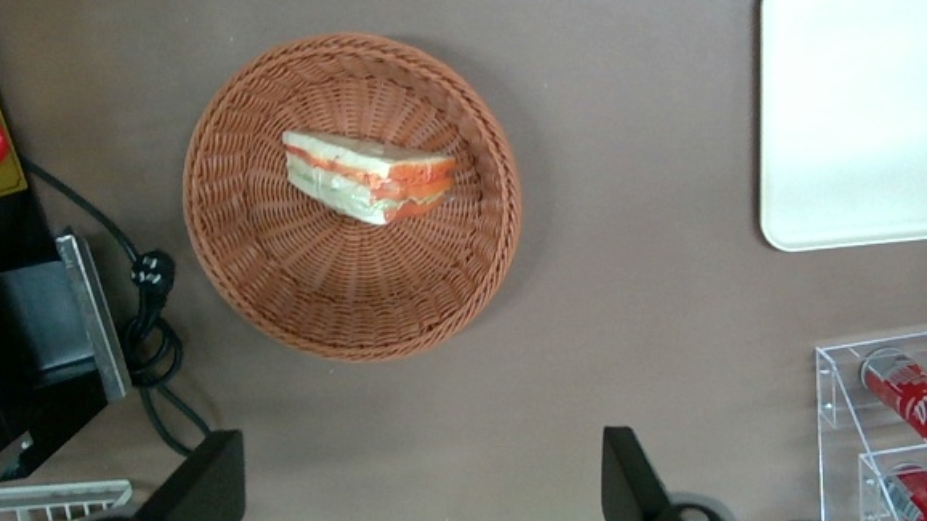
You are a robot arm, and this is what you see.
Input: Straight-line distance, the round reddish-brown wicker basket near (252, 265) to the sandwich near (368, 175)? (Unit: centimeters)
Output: roughly 17.5 cm
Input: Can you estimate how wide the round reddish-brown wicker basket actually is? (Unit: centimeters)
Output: roughly 28.9 cm
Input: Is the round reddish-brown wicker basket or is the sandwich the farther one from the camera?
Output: the round reddish-brown wicker basket
